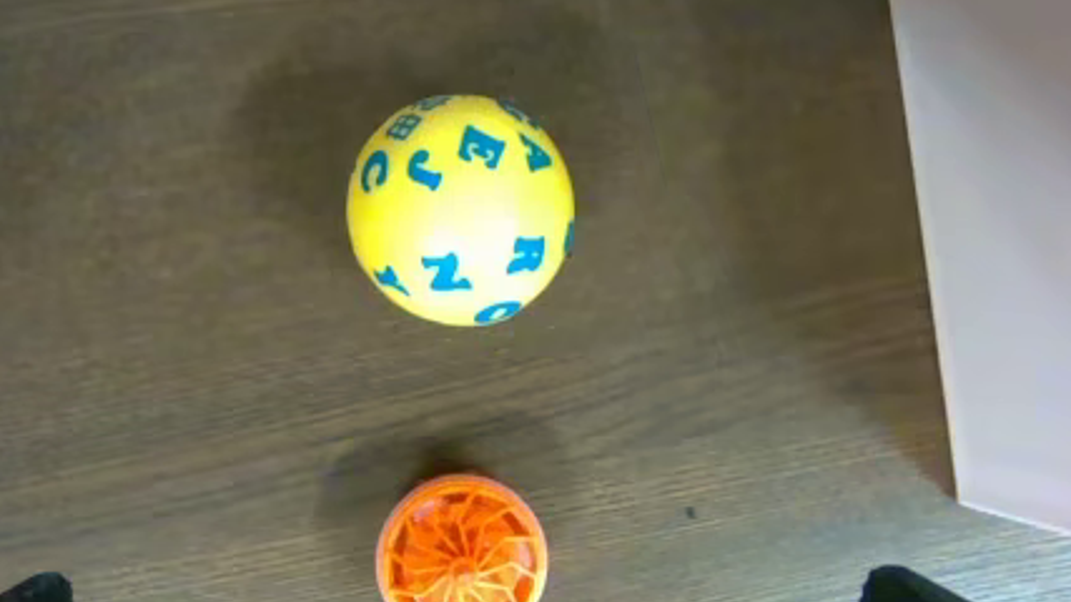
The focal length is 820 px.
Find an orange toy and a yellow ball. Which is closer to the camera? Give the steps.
Orange toy: pixel (460, 560), depth ≈ 24.0 cm
Yellow ball: pixel (460, 199), depth ≈ 21.1 cm
Compare the depths: 21.1 < 24.0
Closer: yellow ball
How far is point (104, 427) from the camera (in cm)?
26.7
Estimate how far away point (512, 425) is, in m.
0.272
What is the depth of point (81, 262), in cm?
27.0
